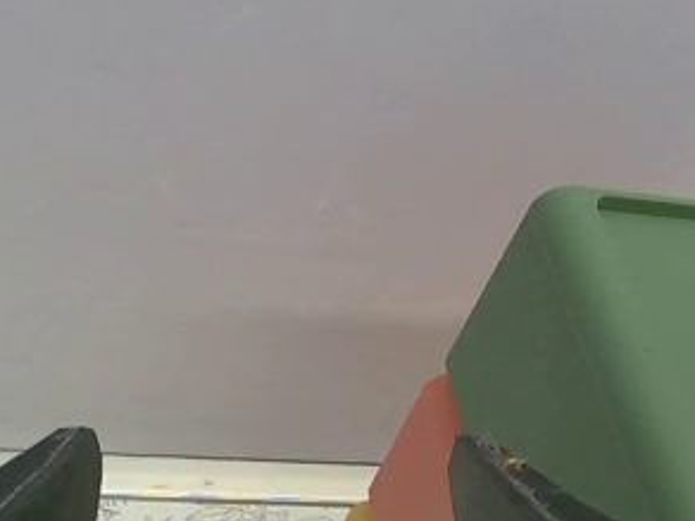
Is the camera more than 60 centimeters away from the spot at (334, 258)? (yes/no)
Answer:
No
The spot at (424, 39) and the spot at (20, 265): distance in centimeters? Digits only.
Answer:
16.2
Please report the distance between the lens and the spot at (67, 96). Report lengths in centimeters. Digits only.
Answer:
29.0
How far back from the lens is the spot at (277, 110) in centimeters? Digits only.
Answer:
30.8
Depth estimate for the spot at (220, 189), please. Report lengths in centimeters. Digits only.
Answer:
32.5
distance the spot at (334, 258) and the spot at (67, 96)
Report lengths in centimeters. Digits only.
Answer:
11.8
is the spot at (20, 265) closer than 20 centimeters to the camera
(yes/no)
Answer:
No
